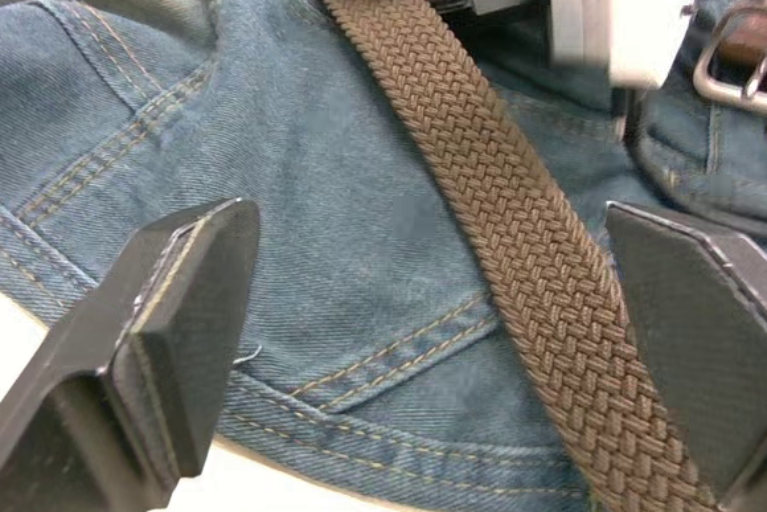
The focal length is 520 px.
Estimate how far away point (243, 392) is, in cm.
12.9
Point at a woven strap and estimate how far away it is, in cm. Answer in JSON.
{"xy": [553, 283], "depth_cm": 14.7}
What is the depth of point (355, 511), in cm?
12.1
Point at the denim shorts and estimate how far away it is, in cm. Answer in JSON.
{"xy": [164, 70], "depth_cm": 18.8}
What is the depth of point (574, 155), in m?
0.184
